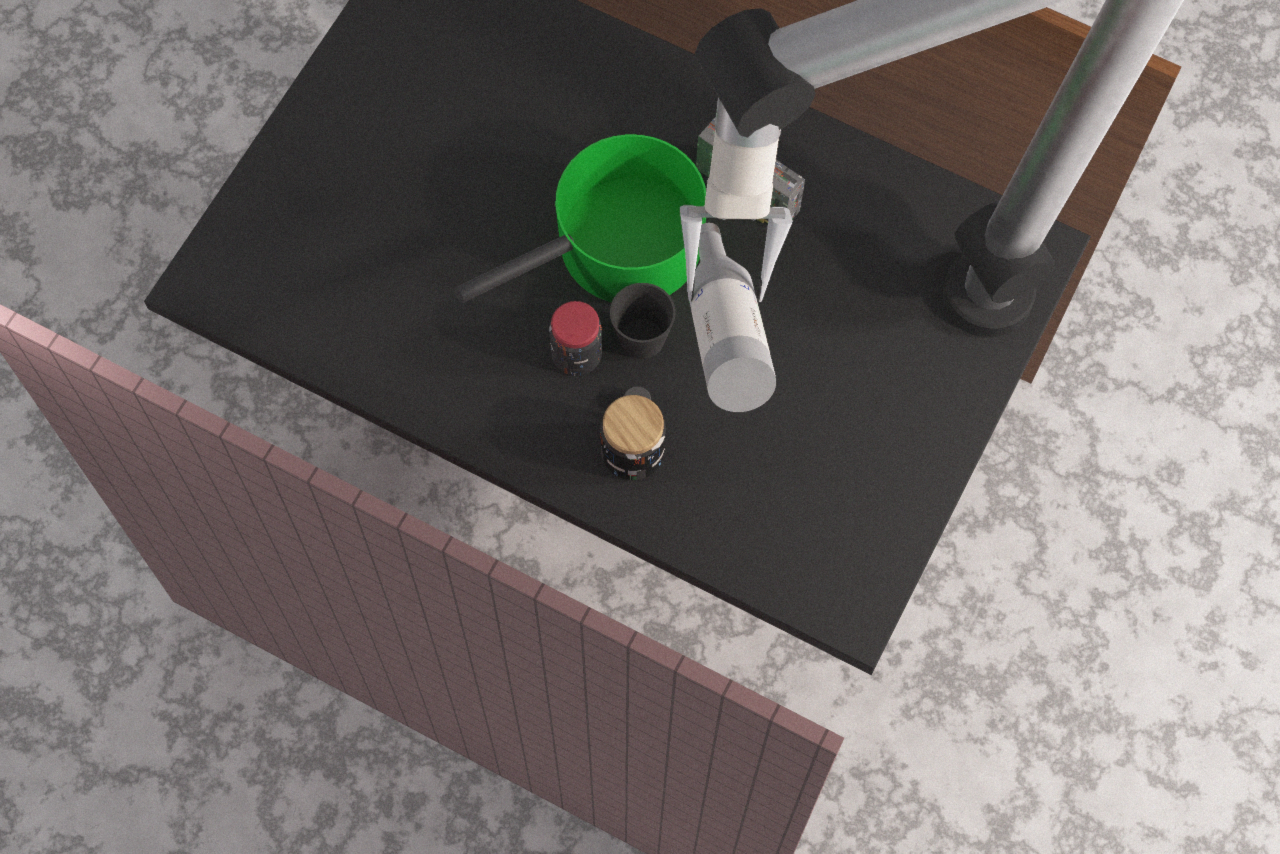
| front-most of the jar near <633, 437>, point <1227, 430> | jar near <633, 437> |
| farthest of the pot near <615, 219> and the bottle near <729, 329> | pot |
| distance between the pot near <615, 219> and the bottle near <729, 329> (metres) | 0.59 |
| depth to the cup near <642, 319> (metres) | 2.79 |
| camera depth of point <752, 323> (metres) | 2.32 |
